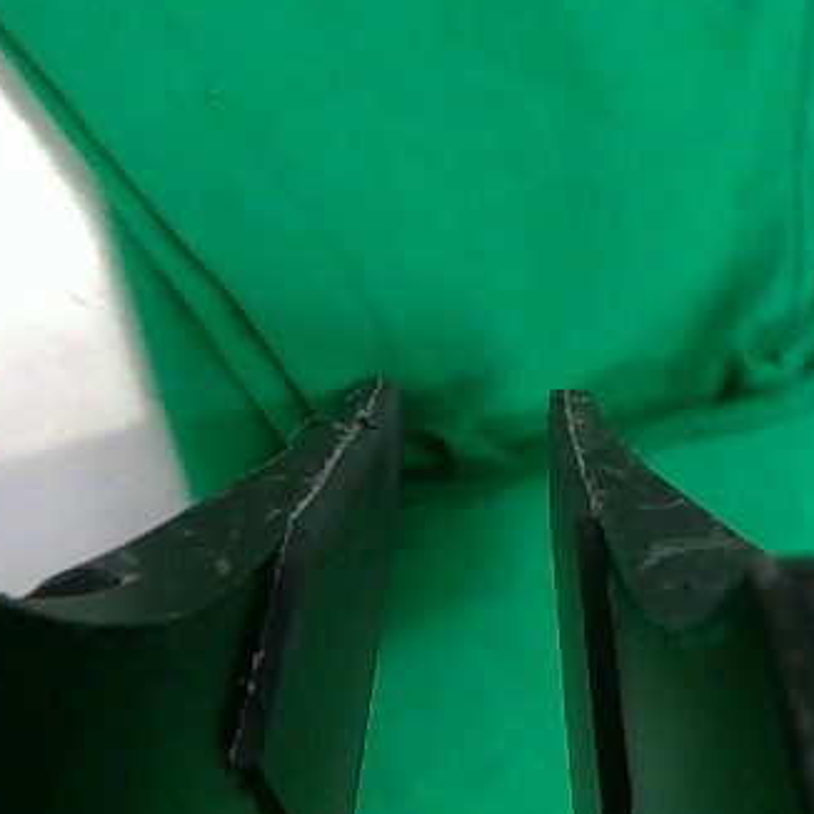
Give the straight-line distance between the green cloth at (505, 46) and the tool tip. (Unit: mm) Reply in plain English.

Estimated at 58 mm.

